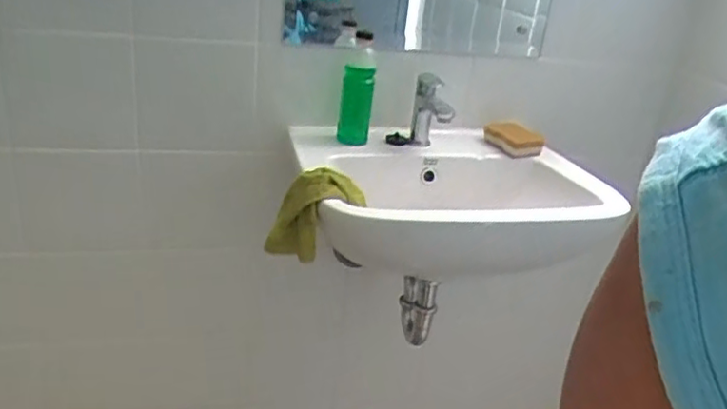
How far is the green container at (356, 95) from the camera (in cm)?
111.6
